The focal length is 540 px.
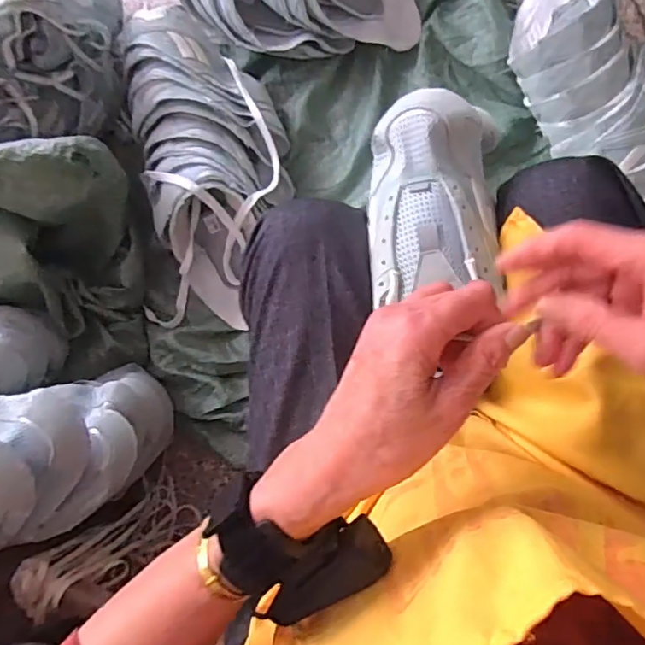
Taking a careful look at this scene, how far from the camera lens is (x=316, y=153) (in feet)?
2.912

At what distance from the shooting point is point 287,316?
1.402 feet

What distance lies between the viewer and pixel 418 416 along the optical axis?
258mm

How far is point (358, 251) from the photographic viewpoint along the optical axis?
43.8 centimetres

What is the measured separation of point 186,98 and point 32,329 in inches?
15.96

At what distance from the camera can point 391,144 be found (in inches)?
16.81

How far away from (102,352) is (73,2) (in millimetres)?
499

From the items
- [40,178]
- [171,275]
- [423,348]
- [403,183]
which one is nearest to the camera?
[423,348]

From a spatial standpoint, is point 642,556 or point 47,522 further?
point 47,522

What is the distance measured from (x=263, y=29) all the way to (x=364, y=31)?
0.155m

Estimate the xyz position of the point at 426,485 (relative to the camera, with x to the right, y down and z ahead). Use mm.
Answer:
(74, 111, 369)

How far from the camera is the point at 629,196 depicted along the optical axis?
0.390m

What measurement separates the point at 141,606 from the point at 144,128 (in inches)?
27.83

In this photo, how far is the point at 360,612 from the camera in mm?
286

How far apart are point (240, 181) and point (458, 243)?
482 mm

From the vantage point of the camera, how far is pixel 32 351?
832mm

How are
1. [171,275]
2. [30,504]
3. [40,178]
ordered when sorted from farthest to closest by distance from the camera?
[171,275], [40,178], [30,504]

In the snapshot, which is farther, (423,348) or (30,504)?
(30,504)

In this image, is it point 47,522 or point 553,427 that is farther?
point 47,522

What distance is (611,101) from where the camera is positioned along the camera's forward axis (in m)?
0.637

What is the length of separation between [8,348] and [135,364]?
0.580 ft

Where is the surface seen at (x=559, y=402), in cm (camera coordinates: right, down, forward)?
(17.4, 5.8, 37.3)

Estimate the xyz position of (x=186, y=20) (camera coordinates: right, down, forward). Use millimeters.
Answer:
(-196, -459, 844)
